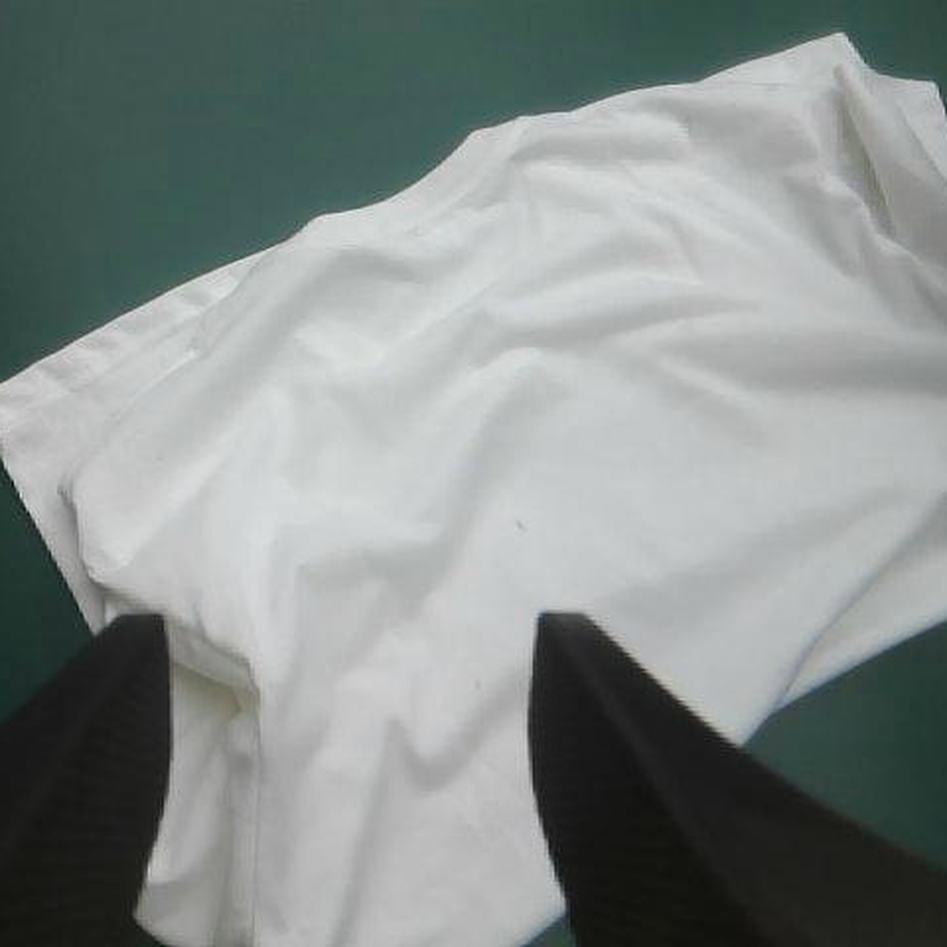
- Give the straight-line distance between the white cloth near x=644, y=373 and the tool tip. Report lengths in m. Digits only.
= 0.395
